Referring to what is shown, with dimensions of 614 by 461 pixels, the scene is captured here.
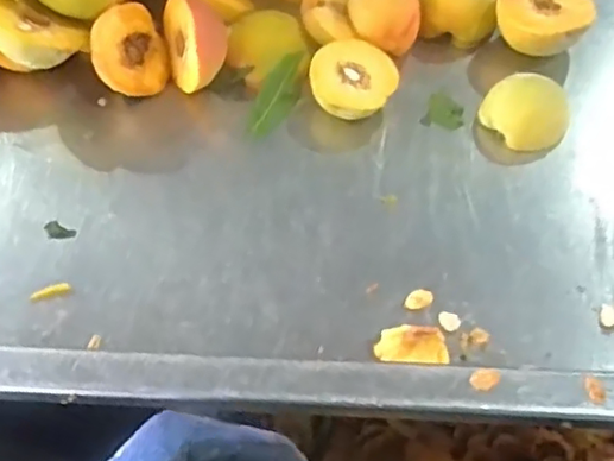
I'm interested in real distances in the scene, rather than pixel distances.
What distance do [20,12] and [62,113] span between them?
0.071 metres

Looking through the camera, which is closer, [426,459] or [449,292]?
[449,292]

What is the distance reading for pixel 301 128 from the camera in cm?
48.2

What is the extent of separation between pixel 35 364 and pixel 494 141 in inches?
12.14

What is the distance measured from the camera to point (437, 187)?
455 millimetres

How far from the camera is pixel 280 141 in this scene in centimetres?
47.7

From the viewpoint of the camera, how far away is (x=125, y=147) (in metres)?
0.481

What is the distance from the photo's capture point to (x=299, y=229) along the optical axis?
0.438 meters

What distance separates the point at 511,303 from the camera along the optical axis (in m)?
0.408

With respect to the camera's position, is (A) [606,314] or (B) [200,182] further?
(B) [200,182]

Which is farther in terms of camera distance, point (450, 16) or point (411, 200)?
point (450, 16)

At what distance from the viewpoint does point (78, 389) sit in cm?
33.4

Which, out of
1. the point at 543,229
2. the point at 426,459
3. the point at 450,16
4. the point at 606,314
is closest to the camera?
the point at 606,314

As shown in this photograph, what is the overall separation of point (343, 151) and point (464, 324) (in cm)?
14.1

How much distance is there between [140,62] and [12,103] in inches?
3.97

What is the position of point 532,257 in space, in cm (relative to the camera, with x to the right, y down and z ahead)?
(13.2, 1.6, 42.8)

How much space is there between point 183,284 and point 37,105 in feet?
0.628

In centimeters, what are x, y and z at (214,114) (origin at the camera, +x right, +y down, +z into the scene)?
(-6.4, -7.9, 49.5)

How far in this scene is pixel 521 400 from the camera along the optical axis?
32.1 centimetres

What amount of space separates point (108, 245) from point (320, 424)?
0.288 metres

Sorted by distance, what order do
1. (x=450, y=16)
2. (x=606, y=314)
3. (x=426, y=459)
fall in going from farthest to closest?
(x=426, y=459)
(x=450, y=16)
(x=606, y=314)

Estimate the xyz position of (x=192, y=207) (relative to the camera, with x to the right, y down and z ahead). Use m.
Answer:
(-0.071, -0.014, 0.448)

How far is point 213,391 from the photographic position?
1.085 feet
